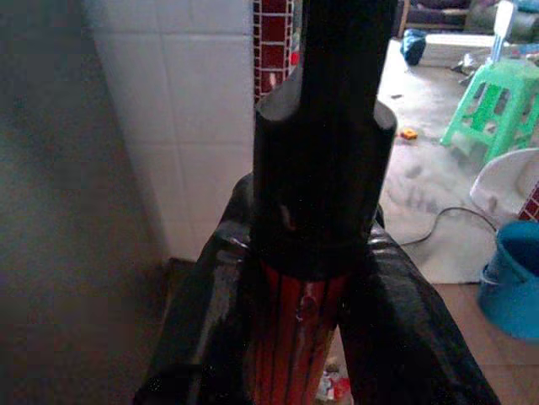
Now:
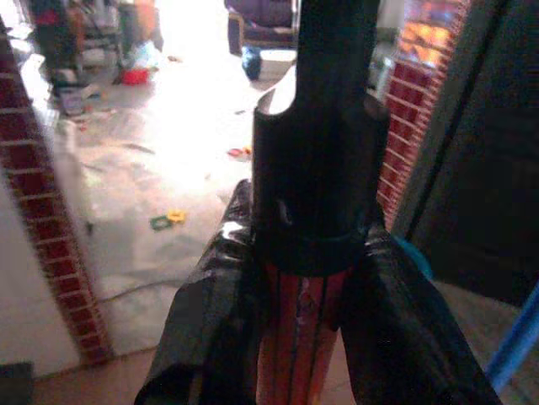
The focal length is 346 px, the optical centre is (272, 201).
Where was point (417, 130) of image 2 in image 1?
out of view
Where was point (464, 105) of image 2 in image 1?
out of view
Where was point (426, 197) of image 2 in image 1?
out of view
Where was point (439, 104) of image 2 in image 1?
out of view
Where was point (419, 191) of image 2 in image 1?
out of view
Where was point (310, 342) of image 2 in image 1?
on the gripper
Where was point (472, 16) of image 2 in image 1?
out of view
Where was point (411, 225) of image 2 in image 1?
out of view
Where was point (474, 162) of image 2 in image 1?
out of view
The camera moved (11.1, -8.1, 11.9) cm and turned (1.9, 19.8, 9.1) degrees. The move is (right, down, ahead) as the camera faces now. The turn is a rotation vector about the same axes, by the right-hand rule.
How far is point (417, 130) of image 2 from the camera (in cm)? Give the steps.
Same point in image 1: out of view, so can't triangulate
Depth by eye ≈ 91.7 cm
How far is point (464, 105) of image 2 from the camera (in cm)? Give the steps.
Same point in image 1: out of view, so can't triangulate
Depth by eye ≈ 90.1 cm
